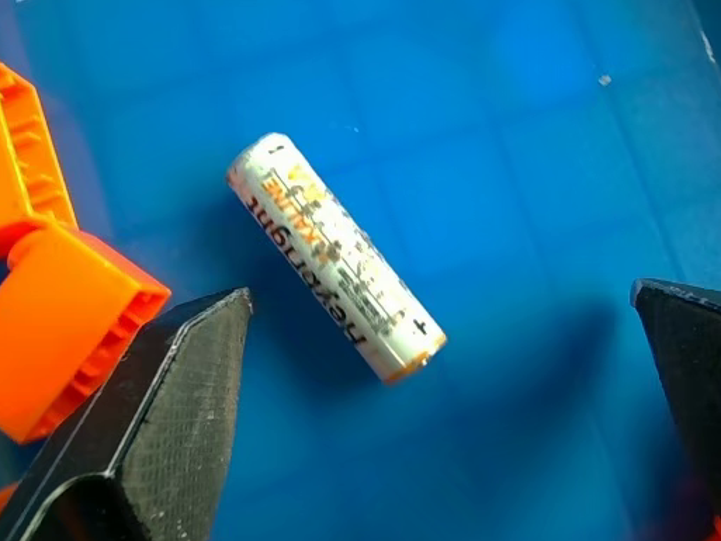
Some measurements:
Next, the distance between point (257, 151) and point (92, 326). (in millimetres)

~40 millimetres

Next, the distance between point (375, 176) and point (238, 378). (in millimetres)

~50 millimetres

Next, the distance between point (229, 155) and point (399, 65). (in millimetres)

~41 millimetres

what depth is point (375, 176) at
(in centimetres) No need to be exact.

Around 11 centimetres.

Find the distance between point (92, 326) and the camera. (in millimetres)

90 millimetres.

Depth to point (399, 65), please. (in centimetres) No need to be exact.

Point (399, 65) sits about 12 centimetres away.

